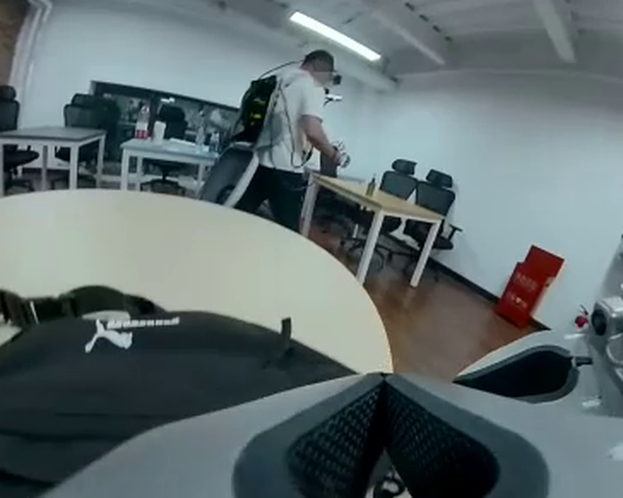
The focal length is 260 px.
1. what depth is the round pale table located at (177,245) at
0.54 m.
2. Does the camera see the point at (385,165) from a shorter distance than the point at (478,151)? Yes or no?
No.
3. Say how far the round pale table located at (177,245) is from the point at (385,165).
4.01 m.
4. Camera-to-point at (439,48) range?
2.66 m.
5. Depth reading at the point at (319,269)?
0.55 m.
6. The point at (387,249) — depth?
3.06 m.
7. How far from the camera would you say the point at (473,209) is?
2.65 m.
